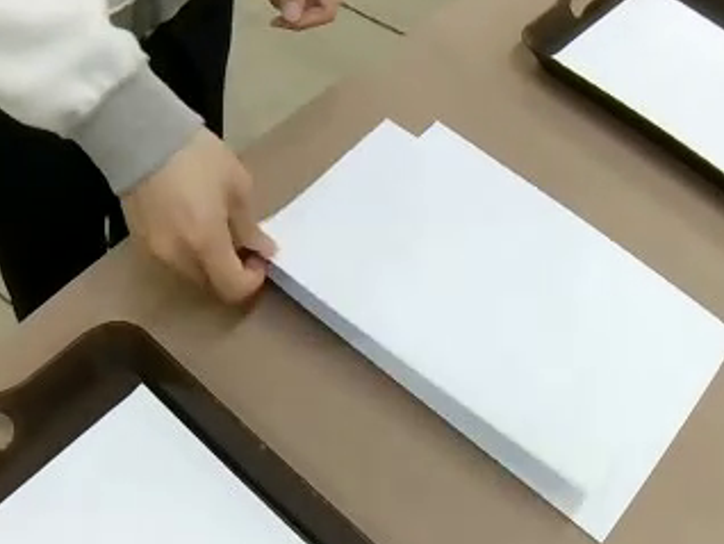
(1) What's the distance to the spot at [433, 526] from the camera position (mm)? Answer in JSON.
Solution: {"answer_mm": 485}
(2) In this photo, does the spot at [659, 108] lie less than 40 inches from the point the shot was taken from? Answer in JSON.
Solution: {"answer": true}
